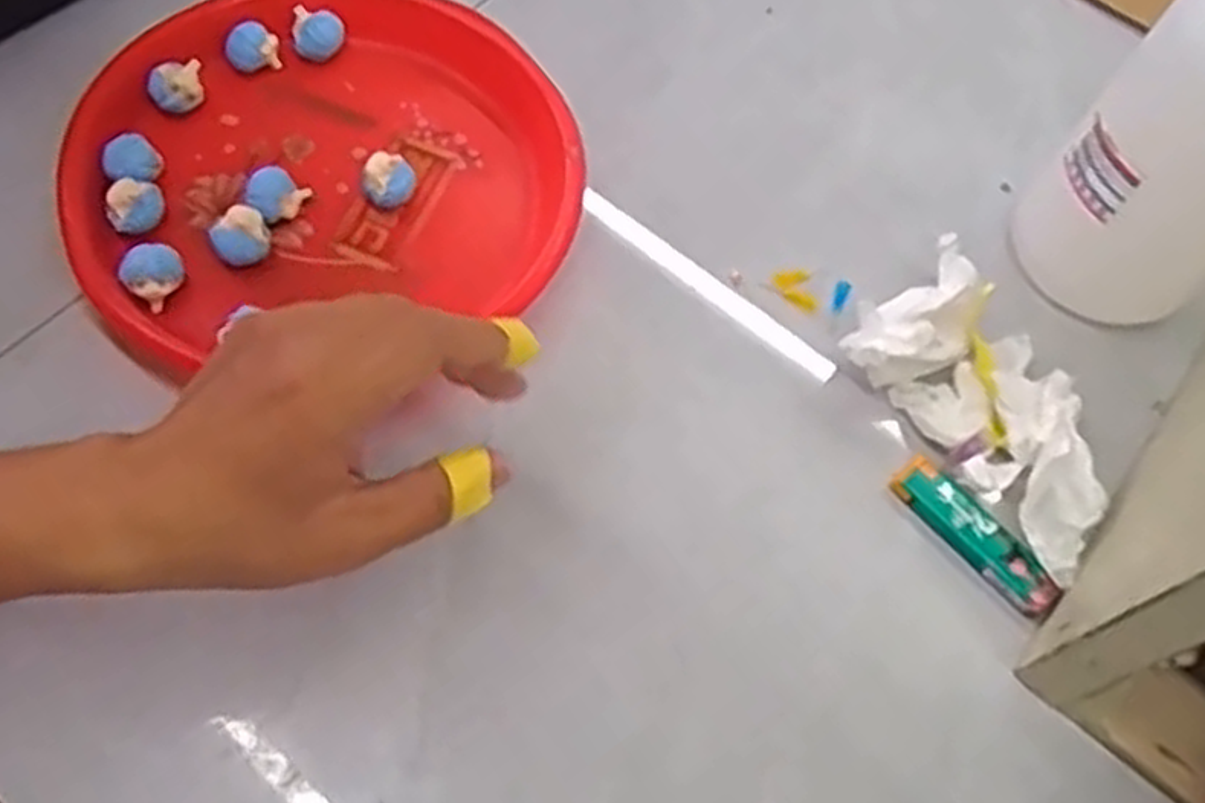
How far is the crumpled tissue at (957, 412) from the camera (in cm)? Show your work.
Edges: (859, 312), (1080, 557)
True size ≈ 15.4 cm
Size in pixels = √((1080 - 859)² + (557 - 312)²) = 330 px
Focal length ≈ 1110 px
Depth = focal length · true size / size in pixels = 1110 · 15.4 / 330 = 51.8 cm
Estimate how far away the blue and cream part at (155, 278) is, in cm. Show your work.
Edges: (127, 249), (175, 292)
True size ≈ 3.1 cm
Size in pixels = √((175 - 127)² + (292 - 249)²) = 64 px
Depth = focal length · true size / size in pixels = 1110 · 3.1 / 64 = 53.8 cm
